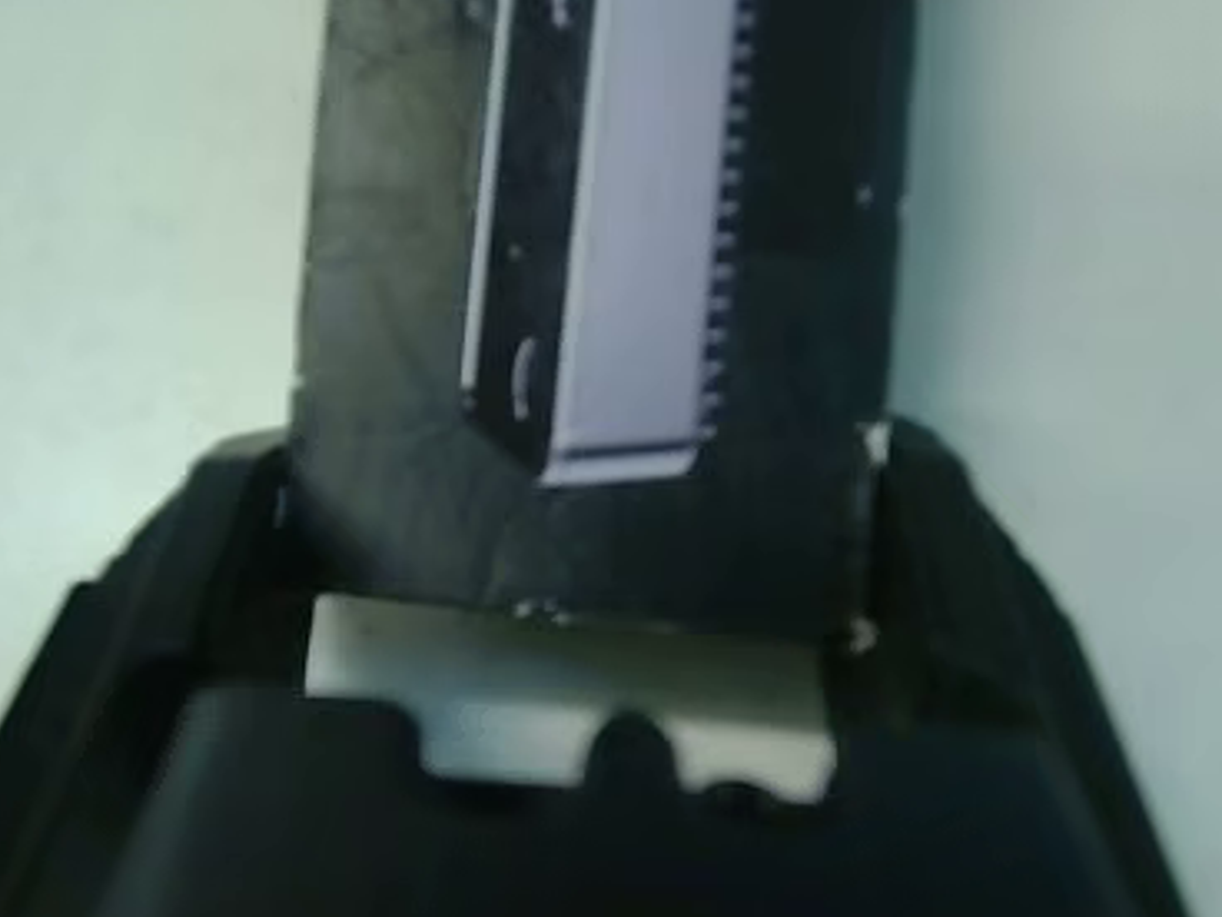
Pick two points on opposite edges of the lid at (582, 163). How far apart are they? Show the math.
Real size ≈ 5.6 cm
Edge pixels: (320, 142), (900, 189)
Size in the image = √((900 - 320)² + (189 - 142)²) = 582 px
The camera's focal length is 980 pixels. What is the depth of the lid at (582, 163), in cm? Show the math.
Depth = focal length · real size / size in the image = 980 · 5.6 / 582 = 9.4 cm
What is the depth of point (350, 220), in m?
0.097
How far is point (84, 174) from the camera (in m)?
0.132
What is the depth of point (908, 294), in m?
0.118
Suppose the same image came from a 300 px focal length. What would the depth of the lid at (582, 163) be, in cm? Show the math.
Depth = focal length · real size / size in the image = 300 · 5.6 / 582 = 2.9 cm
